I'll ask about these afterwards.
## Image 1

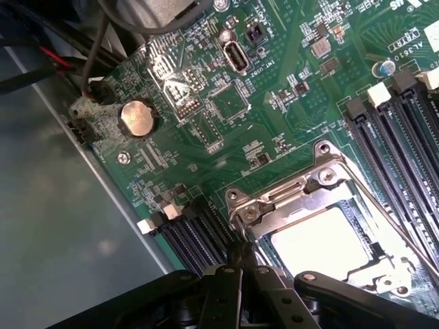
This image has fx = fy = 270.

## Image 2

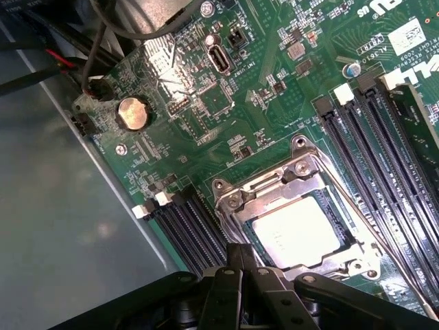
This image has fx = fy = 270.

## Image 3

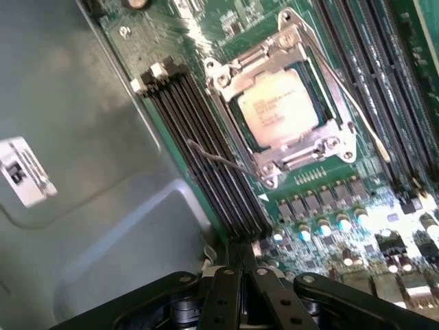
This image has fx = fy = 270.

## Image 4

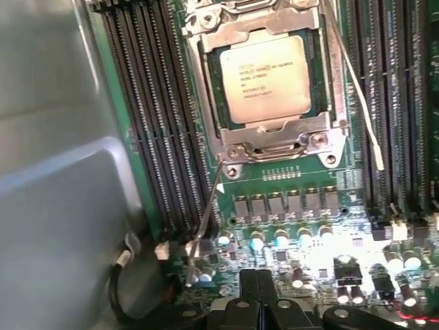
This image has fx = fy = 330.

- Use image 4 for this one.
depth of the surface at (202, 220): 0.205 meters
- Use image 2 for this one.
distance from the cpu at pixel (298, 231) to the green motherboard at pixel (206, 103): 0.094 meters
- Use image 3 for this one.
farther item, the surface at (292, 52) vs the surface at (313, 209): the surface at (313, 209)
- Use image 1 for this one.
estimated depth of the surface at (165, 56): 0.144 meters
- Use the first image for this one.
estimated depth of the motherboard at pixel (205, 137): 0.152 meters
